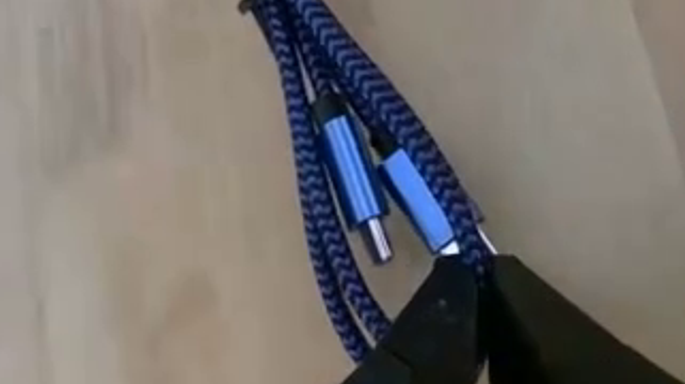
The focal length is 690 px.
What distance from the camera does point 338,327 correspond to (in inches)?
4.52

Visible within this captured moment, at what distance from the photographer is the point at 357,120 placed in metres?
0.115

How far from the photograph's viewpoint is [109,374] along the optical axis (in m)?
0.150

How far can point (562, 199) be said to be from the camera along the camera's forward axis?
112mm

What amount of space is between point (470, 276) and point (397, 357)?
28mm

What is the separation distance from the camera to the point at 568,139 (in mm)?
112

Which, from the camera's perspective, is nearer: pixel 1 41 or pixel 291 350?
pixel 291 350

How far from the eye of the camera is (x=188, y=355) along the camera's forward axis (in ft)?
0.464

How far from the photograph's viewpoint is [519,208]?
0.115 m

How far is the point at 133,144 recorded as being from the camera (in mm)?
157

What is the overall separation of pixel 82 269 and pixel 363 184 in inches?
3.04

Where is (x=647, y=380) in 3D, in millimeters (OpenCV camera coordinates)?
(29, 18, 64)

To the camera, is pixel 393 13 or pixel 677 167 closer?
pixel 677 167

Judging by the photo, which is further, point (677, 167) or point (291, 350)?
point (291, 350)

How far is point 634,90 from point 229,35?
8.4cm

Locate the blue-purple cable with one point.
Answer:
(287, 24)

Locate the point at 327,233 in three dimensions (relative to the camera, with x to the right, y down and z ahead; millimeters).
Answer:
(-2, 7, 115)
